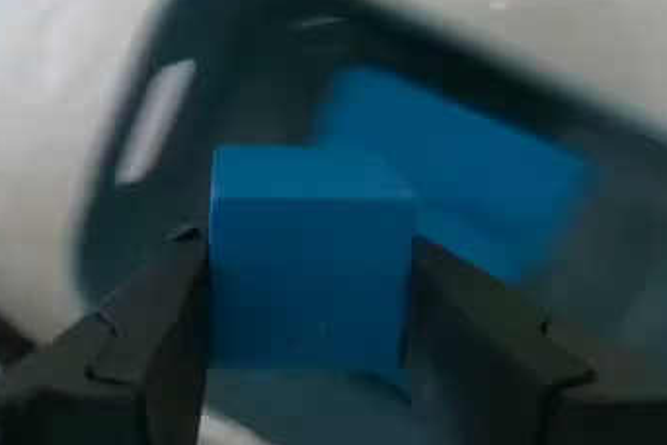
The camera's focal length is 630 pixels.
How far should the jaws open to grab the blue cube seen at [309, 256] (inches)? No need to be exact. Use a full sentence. The real width of the blue cube seen at [309, 256] is roughly 1in.
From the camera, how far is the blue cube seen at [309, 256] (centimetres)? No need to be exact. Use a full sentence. The camera sees the blue cube seen at [309, 256] at a depth of 9cm.
